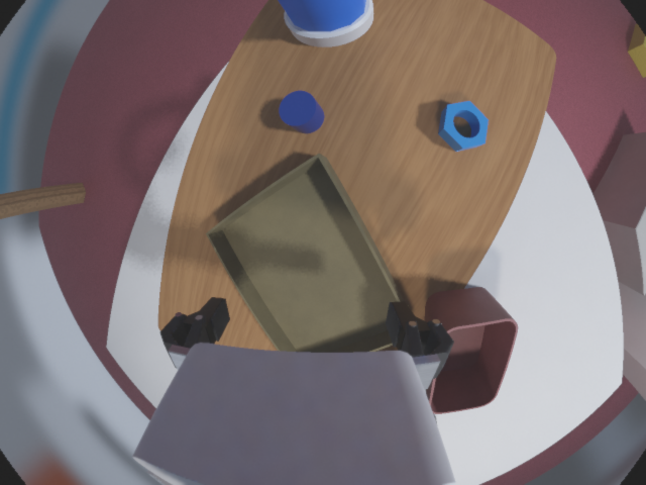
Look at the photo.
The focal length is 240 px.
distance from camera to the nut at (470,118)?
A) 11.3 in B) 3.5 in C) 6.3 in D) 20.3 in
-> C
distance from camera to the point at (132,158)?
A) 30.5 in B) 48.5 in
-> B
distance from camera to the bin at (471,349)?
A) 28.9 in B) 15.4 in C) 8.2 in
-> C
distance from camera to the point at (545,317)?
A) 3.4 in B) 7.2 in C) 10.4 in D) 5.0 in
-> B
